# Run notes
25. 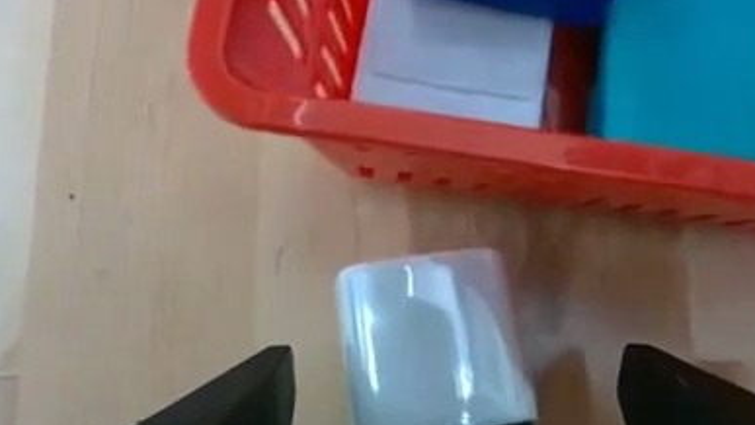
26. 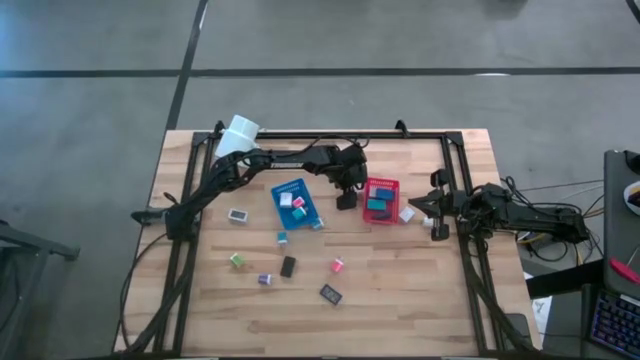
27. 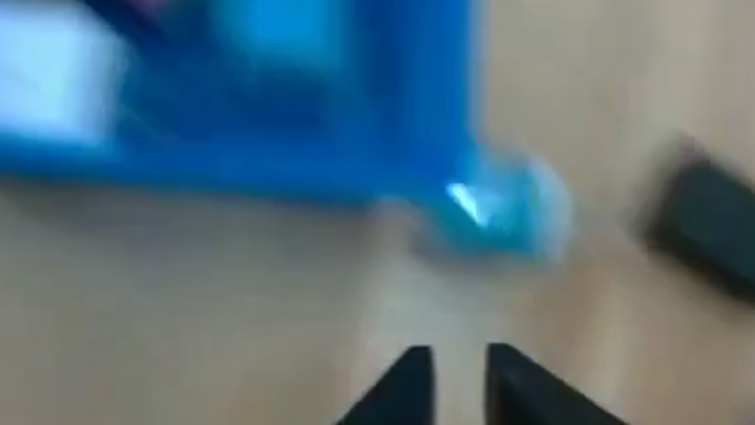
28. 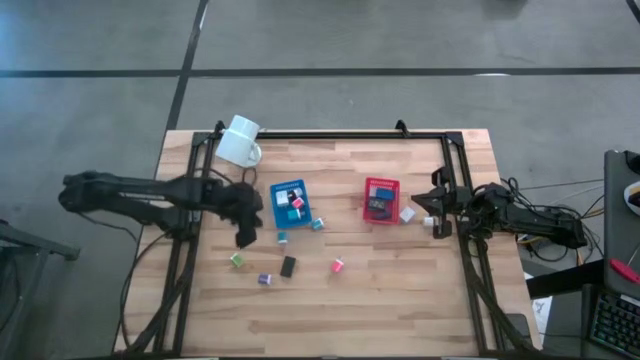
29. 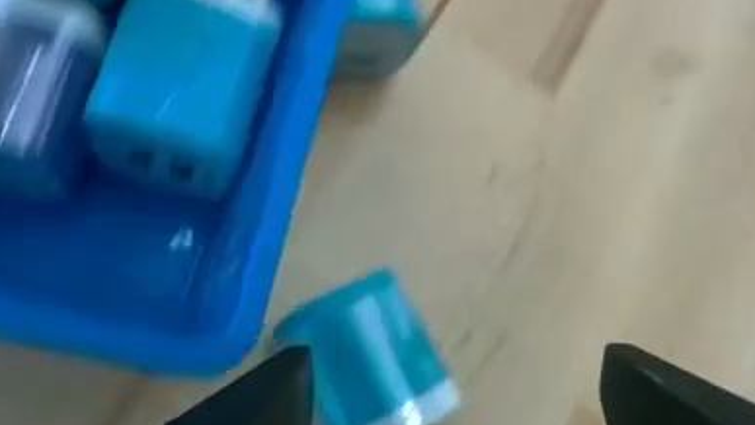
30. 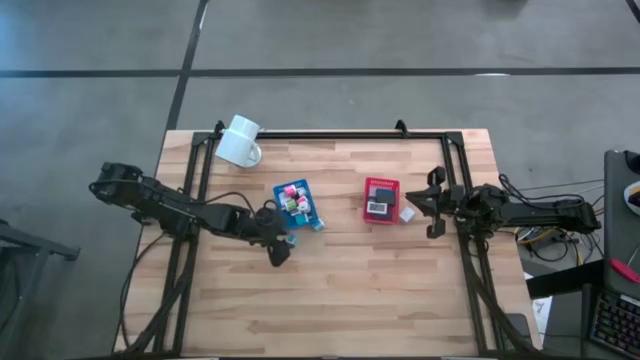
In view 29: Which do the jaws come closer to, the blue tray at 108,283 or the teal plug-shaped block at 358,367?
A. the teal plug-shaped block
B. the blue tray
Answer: A
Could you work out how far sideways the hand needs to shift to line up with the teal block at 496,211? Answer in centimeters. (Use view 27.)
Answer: right 1.7 centimetres
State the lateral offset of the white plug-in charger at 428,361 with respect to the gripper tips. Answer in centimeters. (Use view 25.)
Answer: left 0.7 centimetres
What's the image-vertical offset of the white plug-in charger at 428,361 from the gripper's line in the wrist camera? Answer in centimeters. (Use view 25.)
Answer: up 1.1 centimetres
